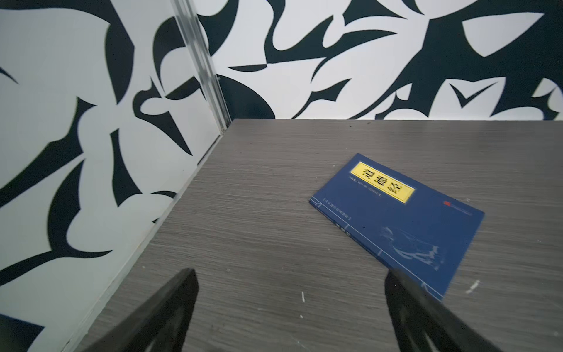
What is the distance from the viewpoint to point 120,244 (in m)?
0.332

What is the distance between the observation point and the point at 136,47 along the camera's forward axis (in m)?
0.344

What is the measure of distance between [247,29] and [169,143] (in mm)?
290

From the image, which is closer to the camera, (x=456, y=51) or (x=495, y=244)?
(x=495, y=244)

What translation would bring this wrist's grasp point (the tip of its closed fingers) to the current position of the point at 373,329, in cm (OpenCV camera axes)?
(8.7, 10.3, 10.7)

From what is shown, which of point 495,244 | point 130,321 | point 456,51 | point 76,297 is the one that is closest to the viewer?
point 130,321

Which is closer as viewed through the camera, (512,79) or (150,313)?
(150,313)

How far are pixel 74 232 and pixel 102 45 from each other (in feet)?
0.843

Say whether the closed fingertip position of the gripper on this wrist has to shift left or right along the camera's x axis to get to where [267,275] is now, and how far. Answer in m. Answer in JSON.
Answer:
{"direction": "left", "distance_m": 0.026}

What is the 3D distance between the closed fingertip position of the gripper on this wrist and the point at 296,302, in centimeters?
16.1

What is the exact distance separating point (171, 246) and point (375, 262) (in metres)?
0.288

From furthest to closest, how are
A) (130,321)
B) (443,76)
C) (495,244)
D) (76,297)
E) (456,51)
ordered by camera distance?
1. (443,76)
2. (456,51)
3. (76,297)
4. (495,244)
5. (130,321)

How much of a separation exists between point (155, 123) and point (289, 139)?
27.4 cm

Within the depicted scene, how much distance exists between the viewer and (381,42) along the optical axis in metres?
0.406

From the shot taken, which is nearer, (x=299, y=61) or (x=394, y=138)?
(x=394, y=138)

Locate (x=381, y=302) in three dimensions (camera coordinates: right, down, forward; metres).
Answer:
(0.101, 0.138, 0.216)

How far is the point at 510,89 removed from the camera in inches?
16.05

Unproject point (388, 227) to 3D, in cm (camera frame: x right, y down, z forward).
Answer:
(13.3, 7.4, 26.3)

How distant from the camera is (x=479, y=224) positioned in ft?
0.797

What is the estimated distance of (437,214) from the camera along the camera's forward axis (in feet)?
0.857

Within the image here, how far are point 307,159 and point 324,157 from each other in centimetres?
3.4

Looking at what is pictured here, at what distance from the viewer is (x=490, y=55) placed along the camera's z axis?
38.2 cm

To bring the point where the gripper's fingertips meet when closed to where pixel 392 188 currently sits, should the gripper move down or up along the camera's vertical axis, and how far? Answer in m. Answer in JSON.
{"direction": "up", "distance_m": 0.022}

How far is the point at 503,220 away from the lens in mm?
265

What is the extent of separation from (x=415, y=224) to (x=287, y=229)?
6.80 inches

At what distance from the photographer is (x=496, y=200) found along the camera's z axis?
287 millimetres

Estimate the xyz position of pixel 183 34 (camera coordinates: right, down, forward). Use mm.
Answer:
(-235, -278, 438)
